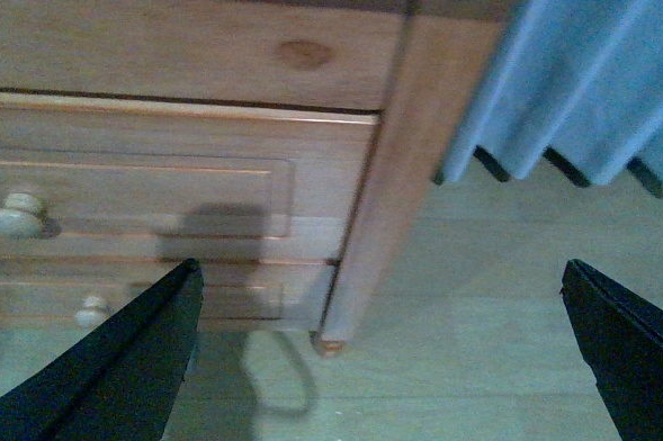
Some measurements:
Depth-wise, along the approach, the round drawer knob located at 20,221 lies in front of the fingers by 119 millimeters.
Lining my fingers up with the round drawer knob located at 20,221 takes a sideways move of 183 millimeters to the left.
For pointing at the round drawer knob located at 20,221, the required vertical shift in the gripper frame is down.
